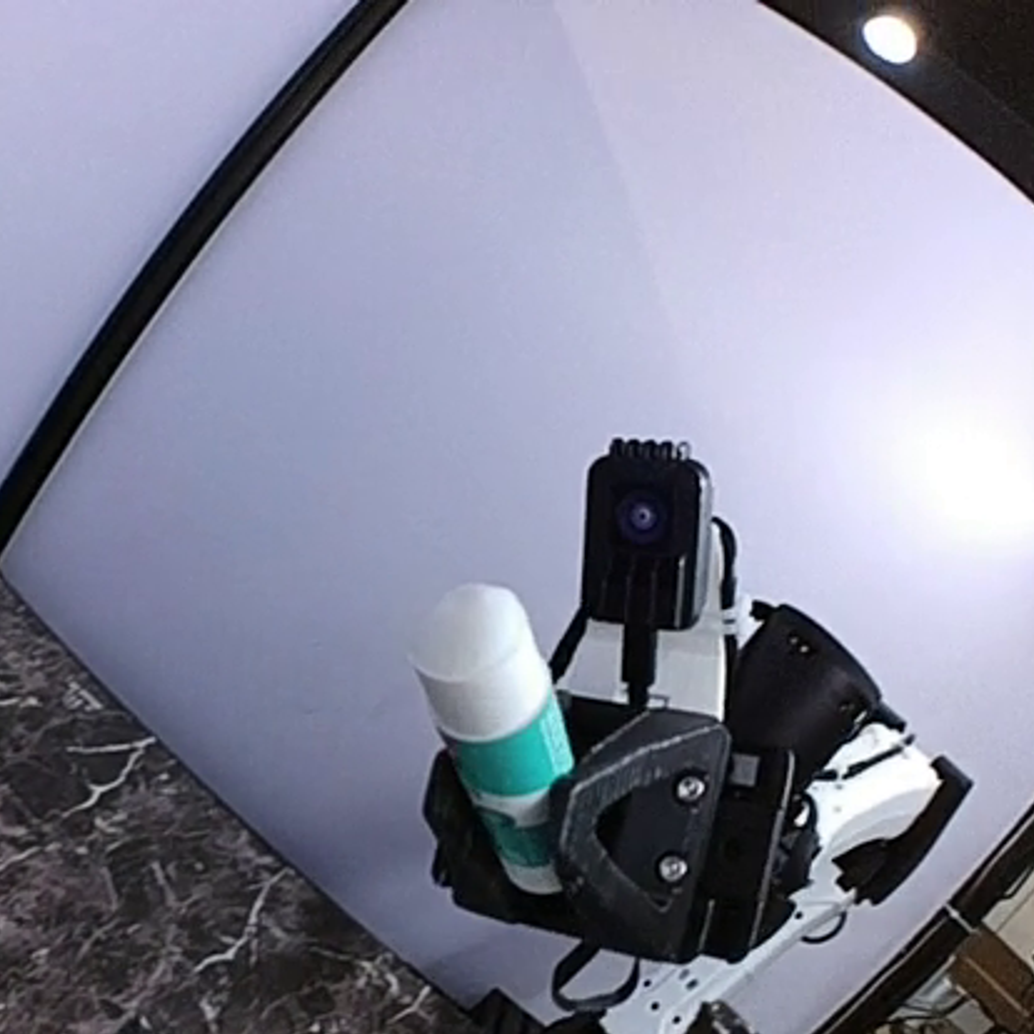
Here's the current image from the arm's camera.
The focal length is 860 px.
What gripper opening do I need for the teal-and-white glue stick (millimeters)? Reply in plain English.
A gripper closing on the teal-and-white glue stick needs an opening of about 20 millimetres.
